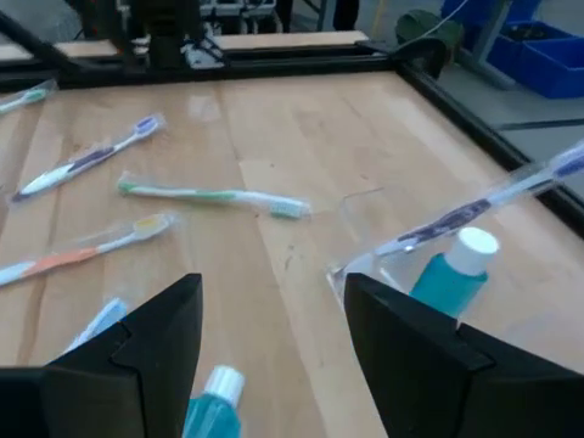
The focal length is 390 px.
If the photo were rotated 90 degrees clockwise, would the mid-table tube located at x=209, y=402 appear above or below the toothbrush located at x=526, y=183? -> Above.
Exchanging the mid-table tube located at x=209, y=402 with the toothbrush located at x=526, y=183, does the toothbrush located at x=526, y=183 travel toward the image's left or right side? -> Left.
